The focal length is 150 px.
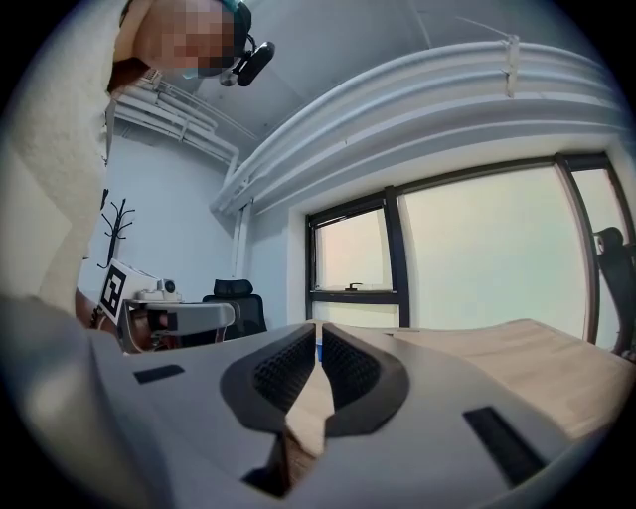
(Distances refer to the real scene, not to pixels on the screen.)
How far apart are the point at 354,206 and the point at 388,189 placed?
0.34 metres

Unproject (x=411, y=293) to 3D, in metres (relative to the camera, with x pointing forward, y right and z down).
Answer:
(0.963, 0.684, 0.322)

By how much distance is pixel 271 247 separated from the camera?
62.24 inches

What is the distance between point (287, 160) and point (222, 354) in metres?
1.32

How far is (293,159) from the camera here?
3.596 feet

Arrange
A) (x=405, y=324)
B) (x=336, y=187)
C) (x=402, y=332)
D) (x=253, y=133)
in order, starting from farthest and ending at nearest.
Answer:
(x=253, y=133)
(x=336, y=187)
(x=405, y=324)
(x=402, y=332)

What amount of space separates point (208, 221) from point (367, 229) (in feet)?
6.51

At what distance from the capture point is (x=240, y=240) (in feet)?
5.44

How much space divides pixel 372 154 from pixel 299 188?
75.9 cm

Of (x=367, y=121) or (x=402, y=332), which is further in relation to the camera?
(x=367, y=121)

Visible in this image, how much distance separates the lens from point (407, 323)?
2.947ft

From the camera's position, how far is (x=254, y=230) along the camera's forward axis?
1.91 metres

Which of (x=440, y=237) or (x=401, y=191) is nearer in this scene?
(x=440, y=237)

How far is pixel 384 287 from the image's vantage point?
1143 millimetres

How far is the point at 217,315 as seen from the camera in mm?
137

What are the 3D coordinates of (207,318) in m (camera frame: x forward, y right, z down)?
(0.131, -0.118, 0.074)

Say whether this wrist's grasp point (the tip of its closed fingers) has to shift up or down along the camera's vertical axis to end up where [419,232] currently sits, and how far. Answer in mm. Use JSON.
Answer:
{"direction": "up", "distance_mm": 188}

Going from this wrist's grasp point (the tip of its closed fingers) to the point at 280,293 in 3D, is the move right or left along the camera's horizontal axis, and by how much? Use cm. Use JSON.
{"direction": "left", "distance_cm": 34.6}

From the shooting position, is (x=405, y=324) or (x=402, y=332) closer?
(x=402, y=332)

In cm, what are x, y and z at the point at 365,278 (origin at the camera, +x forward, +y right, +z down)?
(125.5, 41.2, 25.5)

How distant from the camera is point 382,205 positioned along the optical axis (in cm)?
118.8

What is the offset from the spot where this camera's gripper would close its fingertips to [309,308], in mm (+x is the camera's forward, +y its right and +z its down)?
(1371, -78, 556)

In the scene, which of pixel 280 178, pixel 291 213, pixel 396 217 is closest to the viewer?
pixel 396 217

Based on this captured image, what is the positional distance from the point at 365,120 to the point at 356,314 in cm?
145.8

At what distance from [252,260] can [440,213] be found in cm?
200.8

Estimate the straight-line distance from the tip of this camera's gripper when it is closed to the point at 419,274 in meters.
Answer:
1.18

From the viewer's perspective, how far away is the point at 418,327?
919 millimetres
